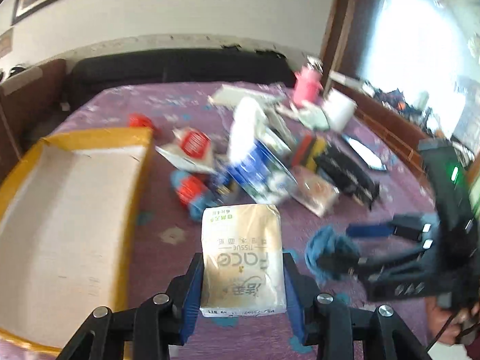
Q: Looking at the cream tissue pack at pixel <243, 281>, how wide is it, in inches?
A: Best guess: 1.6 inches.
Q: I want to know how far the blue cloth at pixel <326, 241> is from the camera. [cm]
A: I'd say 18.4 centimeters.
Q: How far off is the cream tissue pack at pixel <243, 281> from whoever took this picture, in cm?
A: The depth is 10.2 centimeters.
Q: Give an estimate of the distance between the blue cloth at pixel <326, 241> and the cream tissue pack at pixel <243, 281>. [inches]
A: I get 4.4 inches.
